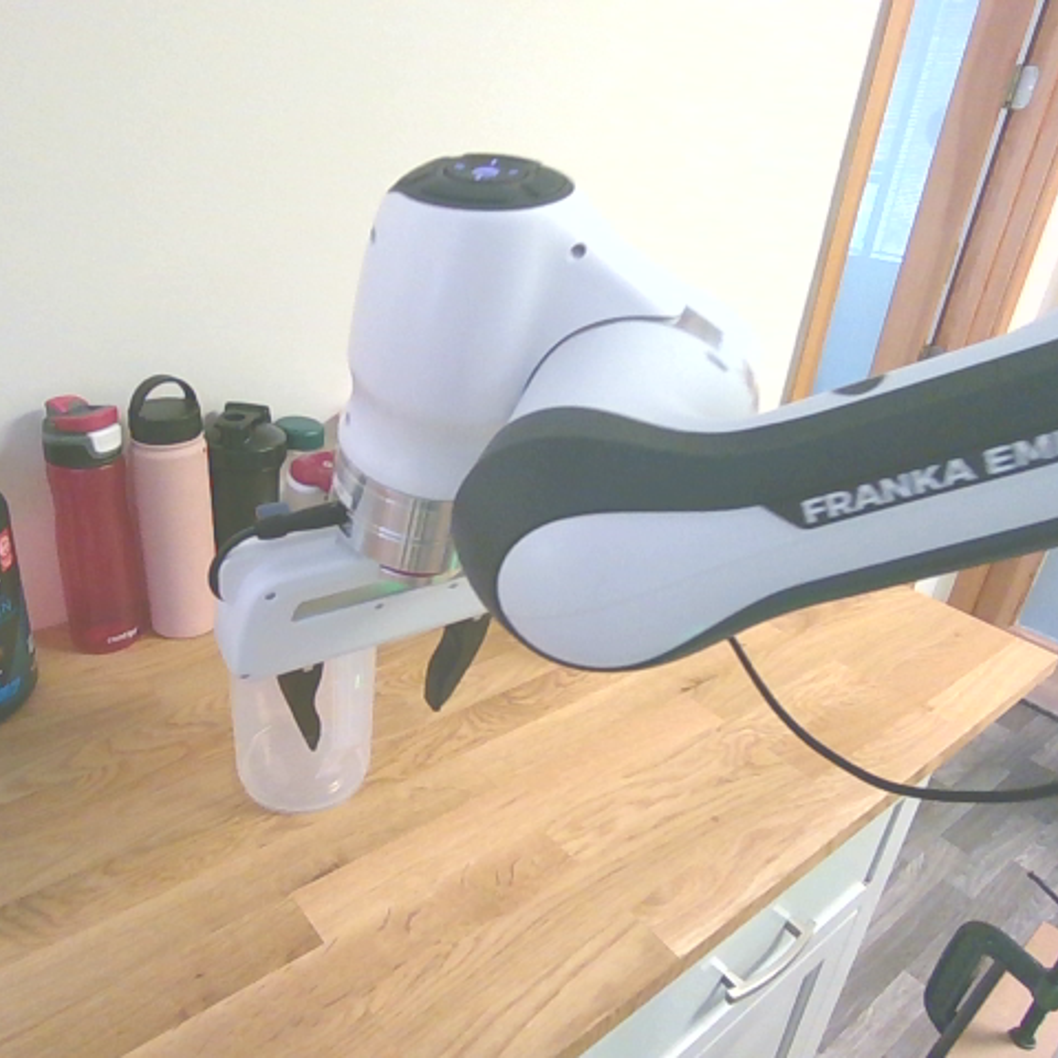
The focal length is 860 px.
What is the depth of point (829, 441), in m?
0.244
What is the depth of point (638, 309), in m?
0.334
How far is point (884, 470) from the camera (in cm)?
24.2
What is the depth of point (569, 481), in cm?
26.7
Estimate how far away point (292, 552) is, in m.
0.414
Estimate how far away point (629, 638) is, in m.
0.281
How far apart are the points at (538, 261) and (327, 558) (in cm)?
17.4
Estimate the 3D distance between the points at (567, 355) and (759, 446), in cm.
10.3
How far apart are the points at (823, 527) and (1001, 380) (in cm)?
5.9
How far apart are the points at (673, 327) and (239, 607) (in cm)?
23.3
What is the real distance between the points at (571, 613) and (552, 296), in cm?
12.8
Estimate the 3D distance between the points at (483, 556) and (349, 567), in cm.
14.2
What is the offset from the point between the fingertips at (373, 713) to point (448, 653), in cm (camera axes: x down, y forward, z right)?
-4.2, -2.5, 4.8
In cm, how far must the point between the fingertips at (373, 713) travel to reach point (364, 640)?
10.7
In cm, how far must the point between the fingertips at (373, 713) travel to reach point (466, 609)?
11.4
